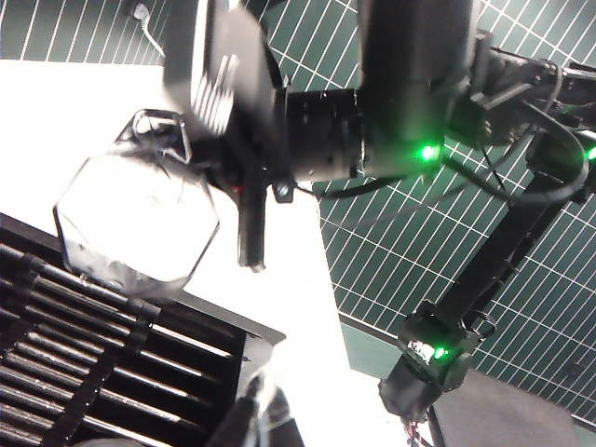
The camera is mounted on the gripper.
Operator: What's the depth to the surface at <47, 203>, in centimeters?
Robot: around 47.3cm
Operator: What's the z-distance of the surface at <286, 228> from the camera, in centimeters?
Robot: around 78.1cm
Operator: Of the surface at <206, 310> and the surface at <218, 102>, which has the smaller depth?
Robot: the surface at <218, 102>
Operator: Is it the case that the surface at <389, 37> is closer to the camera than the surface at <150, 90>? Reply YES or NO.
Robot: YES
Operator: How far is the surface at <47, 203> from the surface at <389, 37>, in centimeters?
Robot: around 42.4cm
